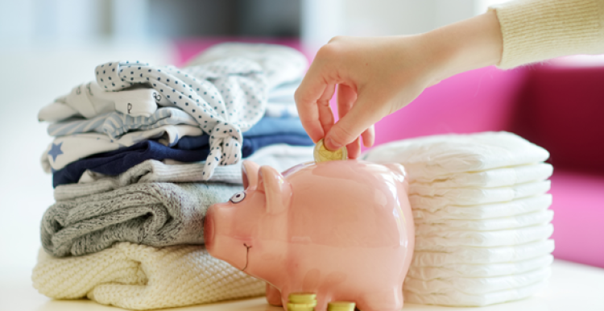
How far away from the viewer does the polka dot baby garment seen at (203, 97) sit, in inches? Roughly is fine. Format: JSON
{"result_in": 24}
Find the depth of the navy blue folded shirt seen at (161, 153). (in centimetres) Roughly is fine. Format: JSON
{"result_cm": 58}
